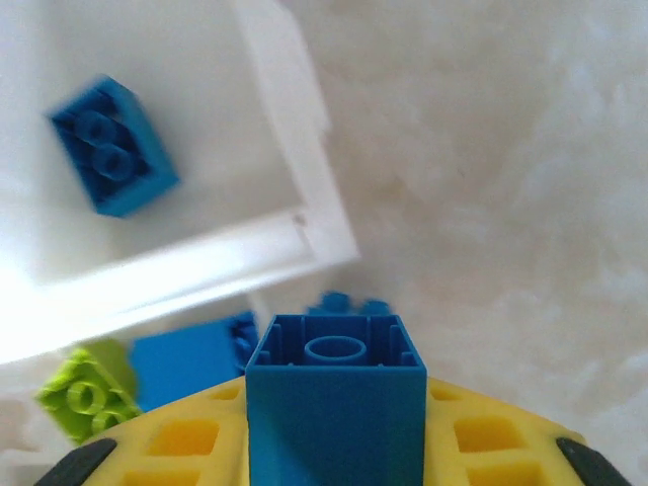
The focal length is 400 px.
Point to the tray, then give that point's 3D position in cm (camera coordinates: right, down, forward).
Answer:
(302, 182), at (-0.6, -1.8, 11.3)

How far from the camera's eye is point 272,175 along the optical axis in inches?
6.87

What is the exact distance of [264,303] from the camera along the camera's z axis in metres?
0.175

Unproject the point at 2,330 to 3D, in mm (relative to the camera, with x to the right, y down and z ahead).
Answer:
(-115, 30, 141)

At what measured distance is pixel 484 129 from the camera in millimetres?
163

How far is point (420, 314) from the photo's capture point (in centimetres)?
16.4

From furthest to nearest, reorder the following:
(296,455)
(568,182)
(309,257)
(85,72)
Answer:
(85,72), (568,182), (309,257), (296,455)

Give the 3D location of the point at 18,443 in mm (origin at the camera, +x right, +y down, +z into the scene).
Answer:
(-147, 95, 190)

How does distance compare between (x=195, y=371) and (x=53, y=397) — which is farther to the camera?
(x=53, y=397)

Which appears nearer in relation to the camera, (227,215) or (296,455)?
(296,455)

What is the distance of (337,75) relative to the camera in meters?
0.174

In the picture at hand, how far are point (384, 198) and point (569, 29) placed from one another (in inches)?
3.98

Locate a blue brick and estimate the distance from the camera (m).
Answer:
(334,389), 0.065 m

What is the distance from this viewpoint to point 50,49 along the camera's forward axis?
18.4 cm

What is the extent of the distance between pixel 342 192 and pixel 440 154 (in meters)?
0.044

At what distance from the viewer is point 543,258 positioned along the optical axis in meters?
0.158

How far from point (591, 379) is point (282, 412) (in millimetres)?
144

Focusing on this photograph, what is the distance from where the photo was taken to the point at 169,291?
143 millimetres

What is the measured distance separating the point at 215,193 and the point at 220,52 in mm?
65
